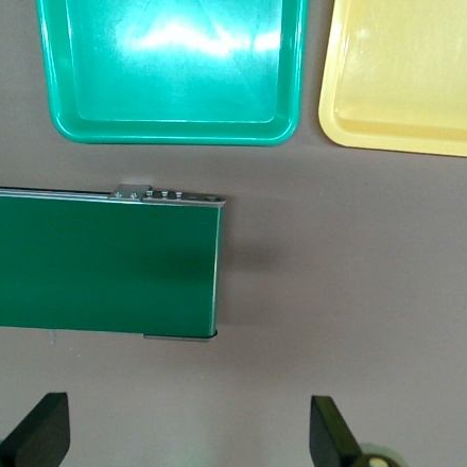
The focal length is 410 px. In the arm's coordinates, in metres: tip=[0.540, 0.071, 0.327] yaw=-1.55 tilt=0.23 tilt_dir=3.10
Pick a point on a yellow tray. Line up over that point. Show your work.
Yellow tray: at (435, 76)
Where the gripper would land: (210, 225)
Offset right in the image ≈ 0.232 m
Offset up in the image ≈ 0.140 m
Image right, in the arm's axes = (cos(yaw), sin(yaw)) = (cos(-1.55), sin(-1.55)) = (0.021, -1.000)
Image up, in the arm's axes = (-sin(yaw), cos(yaw)) = (1.000, 0.021)
Move = offset right × image right + offset up × image up = 0.232 × (0.021, -1.000) + 0.140 × (1.000, 0.021) = (0.145, -0.229) m
Target = tip + move = (0.540, 0.071) + (0.145, -0.229) = (0.685, -0.158) m
Length of the move = √(0.145² + (-0.229)²) = 0.271 m
Already lined up (within 0.02 m)? 0.271 ≥ 0.02, so no
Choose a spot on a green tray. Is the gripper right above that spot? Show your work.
Green tray: at (143, 71)
Where the gripper would land: (210, 225)
Offset right in the image ≈ -0.067 m
Offset up in the image ≈ 0.147 m
Image right, in the arm's axes = (cos(yaw), sin(yaw)) = (cos(-1.55), sin(-1.55)) = (0.021, -1.000)
Image up, in the arm's axes = (-sin(yaw), cos(yaw)) = (1.000, 0.021)
Move = offset right × image right + offset up × image up = -0.067 × (0.021, -1.000) + 0.147 × (1.000, 0.021) = (0.146, 0.070) m
Target = tip + move = (0.540, 0.071) + (0.146, 0.070) = (0.686, 0.141) m
Length of the move = √(0.146² + 0.070²) = 0.162 m
Lined up (within 0.02 m)? 0.162 ≥ 0.02, so no
